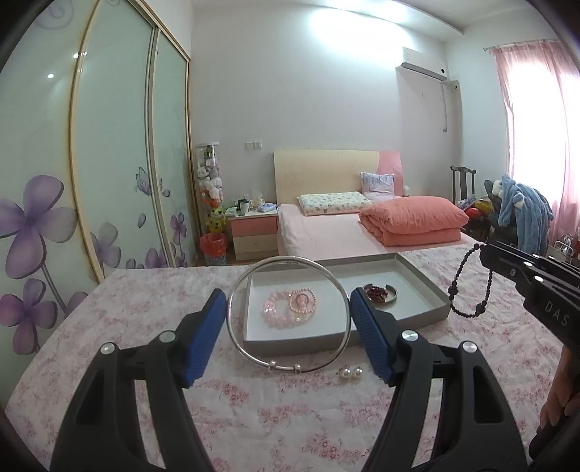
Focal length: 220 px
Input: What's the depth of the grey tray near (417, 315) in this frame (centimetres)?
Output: Roughly 26.5 centimetres
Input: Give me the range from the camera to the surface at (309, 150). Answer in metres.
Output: Roughly 2.203 metres
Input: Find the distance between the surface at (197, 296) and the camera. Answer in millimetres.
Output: Roughly 398 millimetres
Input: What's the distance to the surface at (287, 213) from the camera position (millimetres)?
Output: Roughly 2004 millimetres
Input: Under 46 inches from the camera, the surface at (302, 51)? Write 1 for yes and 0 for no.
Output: 0
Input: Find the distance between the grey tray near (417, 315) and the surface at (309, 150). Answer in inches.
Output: Roughly 86.1 inches
